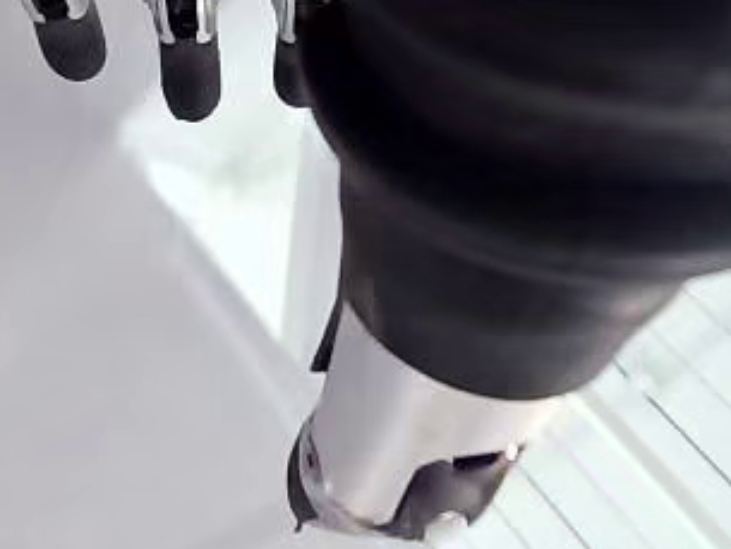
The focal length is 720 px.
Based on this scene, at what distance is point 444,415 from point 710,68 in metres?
0.15

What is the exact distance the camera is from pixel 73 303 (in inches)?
29.61

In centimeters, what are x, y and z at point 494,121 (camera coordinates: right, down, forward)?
(2.1, -2.5, 11.6)

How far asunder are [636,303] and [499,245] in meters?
0.05

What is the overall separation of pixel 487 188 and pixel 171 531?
746 millimetres

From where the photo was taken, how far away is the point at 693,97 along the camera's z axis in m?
0.07

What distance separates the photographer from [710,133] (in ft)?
0.28

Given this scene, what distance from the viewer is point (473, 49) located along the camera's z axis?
75 mm

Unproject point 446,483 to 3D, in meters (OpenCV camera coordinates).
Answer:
(0.025, 0.065, 0.238)

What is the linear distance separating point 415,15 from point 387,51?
4.1cm

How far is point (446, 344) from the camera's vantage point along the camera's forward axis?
17.9 centimetres

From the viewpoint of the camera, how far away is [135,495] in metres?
0.76

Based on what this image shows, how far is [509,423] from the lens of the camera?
208 mm

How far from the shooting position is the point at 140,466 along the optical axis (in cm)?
76.8

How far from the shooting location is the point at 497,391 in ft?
0.62

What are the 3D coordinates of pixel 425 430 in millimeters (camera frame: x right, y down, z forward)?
(16, 44, 212)
